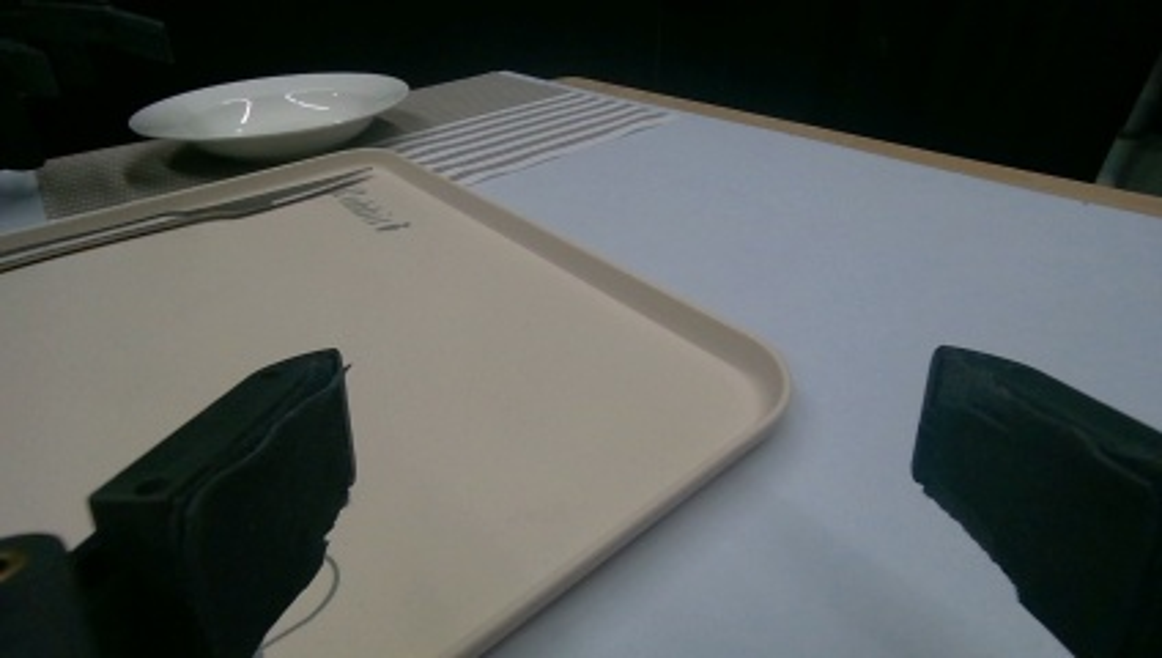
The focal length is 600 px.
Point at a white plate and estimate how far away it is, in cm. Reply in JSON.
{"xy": [283, 116], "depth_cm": 54.4}
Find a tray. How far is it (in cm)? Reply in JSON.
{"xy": [557, 396], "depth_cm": 22.3}
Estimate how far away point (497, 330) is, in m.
0.261
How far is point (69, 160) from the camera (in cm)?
47.5
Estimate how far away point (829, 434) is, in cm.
20.8
